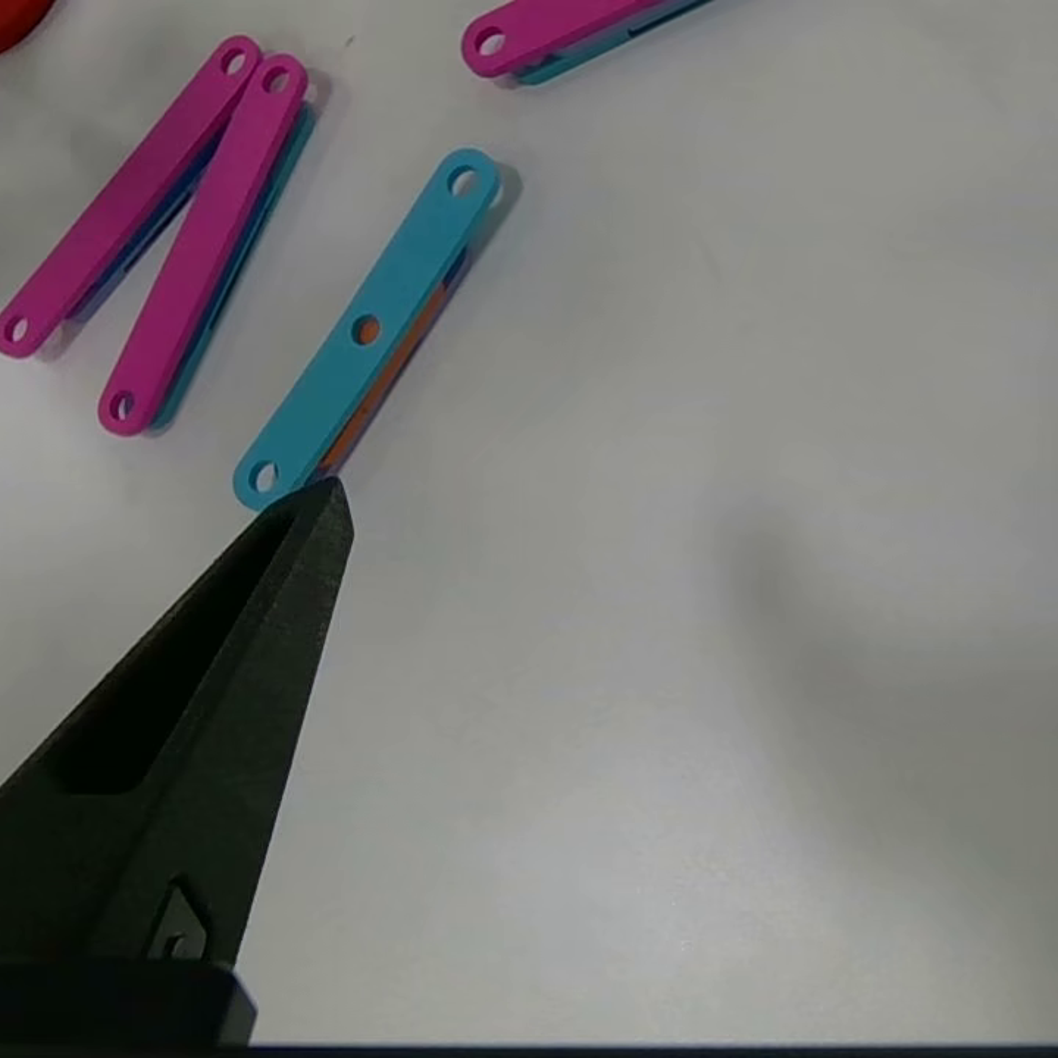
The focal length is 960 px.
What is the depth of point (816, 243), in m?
0.247
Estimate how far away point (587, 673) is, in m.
0.240
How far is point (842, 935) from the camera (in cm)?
21.0
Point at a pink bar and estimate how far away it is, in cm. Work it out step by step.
Pixel: (246, 156)
Endpoints: (116, 434), (291, 57)
Size in pixels = sqrt((291 - 116)^2 + (434 - 57)^2) = 416 px
True size: about 12.9 cm
Distance from the camera = focal length * true size / size in pixels = 960 * 12.9 / 416 = 29.8 cm
